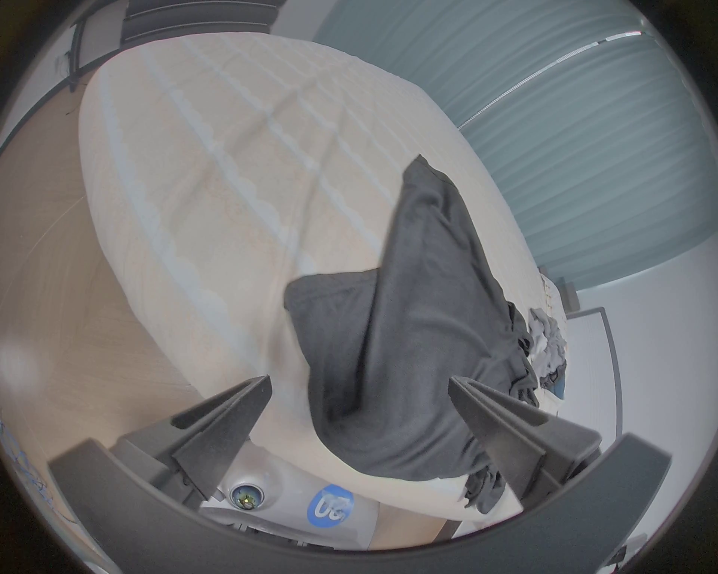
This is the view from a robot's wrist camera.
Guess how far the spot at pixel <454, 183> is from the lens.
40.2 cm
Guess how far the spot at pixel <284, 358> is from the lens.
12.1 cm
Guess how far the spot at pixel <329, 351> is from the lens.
13.1 cm
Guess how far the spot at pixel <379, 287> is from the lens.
17.0 cm
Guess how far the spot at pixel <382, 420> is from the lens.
13.5 cm
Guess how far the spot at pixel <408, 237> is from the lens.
21.3 cm
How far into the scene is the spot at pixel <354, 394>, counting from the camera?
13.1 cm
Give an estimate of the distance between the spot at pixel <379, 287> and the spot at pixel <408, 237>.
8.1 cm
